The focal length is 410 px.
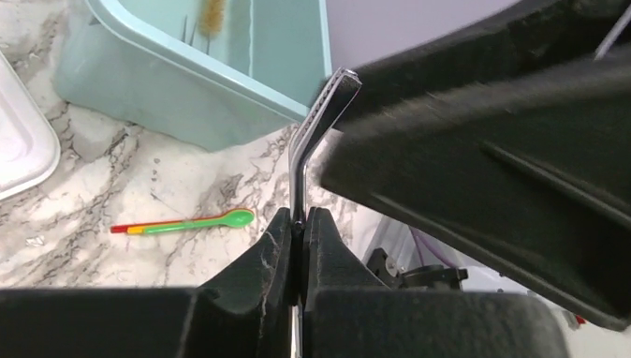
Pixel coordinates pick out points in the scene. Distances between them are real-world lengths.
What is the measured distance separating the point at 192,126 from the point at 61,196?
0.119 m

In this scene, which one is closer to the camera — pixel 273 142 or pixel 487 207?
pixel 487 207

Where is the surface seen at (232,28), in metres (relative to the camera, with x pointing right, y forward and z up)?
(-0.103, 0.499, 0.187)

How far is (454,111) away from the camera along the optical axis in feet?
0.275

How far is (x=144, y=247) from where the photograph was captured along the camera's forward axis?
13.82 inches

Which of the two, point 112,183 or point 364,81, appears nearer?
point 364,81

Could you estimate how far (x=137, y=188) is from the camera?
36.2cm

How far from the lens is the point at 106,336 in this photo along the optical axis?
0.032 metres

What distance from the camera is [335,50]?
2.259 feet

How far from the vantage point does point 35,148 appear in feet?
0.973

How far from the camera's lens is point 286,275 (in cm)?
8.6

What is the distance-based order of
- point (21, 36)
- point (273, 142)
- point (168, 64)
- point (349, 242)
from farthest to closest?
point (349, 242) > point (273, 142) > point (21, 36) > point (168, 64)

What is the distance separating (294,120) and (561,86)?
0.878 feet

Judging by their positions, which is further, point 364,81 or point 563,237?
point 364,81

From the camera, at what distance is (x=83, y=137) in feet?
1.116

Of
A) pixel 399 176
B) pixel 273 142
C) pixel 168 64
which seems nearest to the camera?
pixel 399 176

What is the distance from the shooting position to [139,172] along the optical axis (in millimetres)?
368

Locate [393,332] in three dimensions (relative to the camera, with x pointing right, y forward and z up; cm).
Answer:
(0.6, 3.2, -1.2)

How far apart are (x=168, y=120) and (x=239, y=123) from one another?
2.50 inches

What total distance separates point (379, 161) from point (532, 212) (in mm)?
39

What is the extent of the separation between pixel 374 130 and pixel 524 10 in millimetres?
70

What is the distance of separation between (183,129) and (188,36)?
0.453 feet

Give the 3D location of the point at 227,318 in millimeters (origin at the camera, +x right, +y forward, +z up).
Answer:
(-9, 42, -14)
